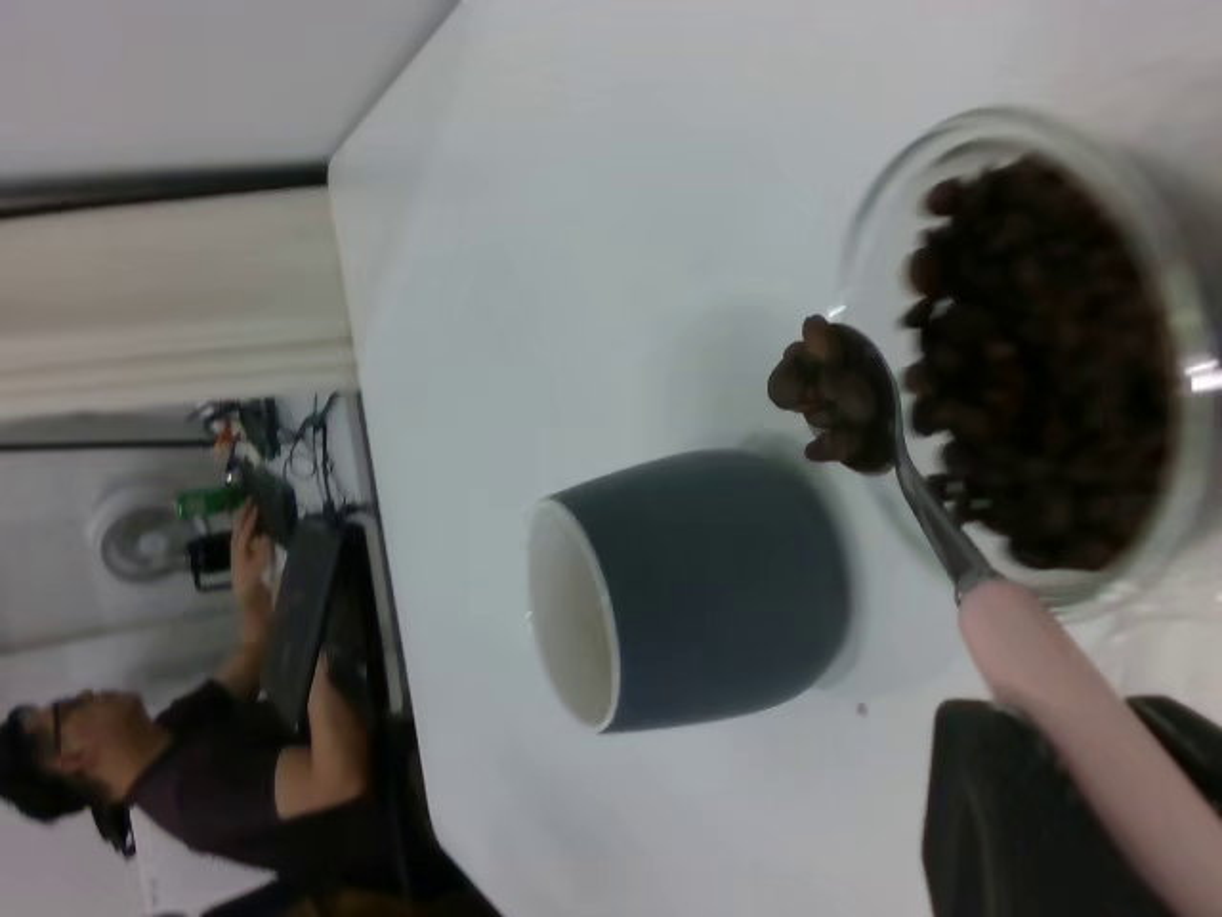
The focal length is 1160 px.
How broad is the grey cup located at (690,577), in cm? Round it. Around 11 centimetres
What distance separates the spoon located at (1156,816) from the grey cup located at (690,577), in cm? Round it. Around 24 centimetres
I need to know which is nearer the camera, the spoon located at (1156,816) or the grey cup located at (690,577). The spoon
